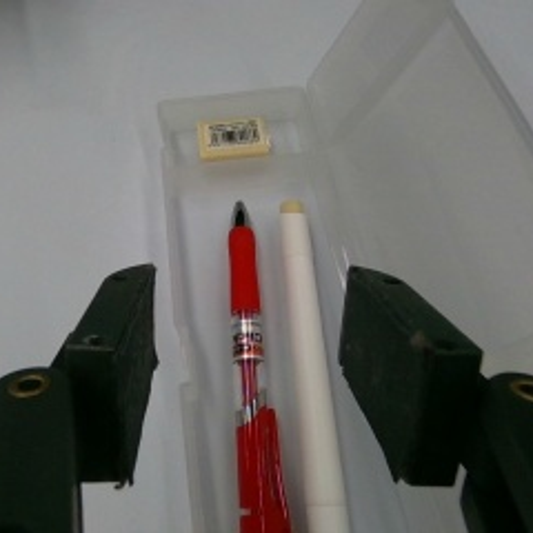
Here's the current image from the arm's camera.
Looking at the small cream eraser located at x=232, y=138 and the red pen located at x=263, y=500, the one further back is the small cream eraser.
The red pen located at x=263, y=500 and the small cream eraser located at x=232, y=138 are 15.2 cm apart.
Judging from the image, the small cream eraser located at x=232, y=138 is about 3.2 cm long.
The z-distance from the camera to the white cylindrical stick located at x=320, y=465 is 15.7 cm.
